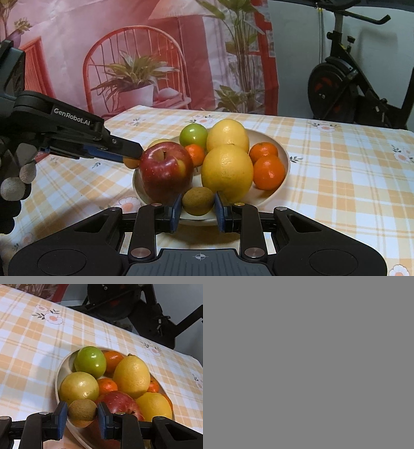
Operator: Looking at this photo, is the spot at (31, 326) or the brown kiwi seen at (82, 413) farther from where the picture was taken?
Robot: the spot at (31, 326)
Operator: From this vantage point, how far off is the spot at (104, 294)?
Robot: around 1.316 m
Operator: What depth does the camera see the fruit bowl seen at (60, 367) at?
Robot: around 0.225 m
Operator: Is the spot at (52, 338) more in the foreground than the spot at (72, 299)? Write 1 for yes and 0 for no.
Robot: 1
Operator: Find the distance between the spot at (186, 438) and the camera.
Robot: around 0.075 m
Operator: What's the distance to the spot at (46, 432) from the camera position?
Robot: around 0.098 m
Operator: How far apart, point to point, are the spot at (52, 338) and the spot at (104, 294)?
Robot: around 1.138 m
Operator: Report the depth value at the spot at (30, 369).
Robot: around 0.233 m
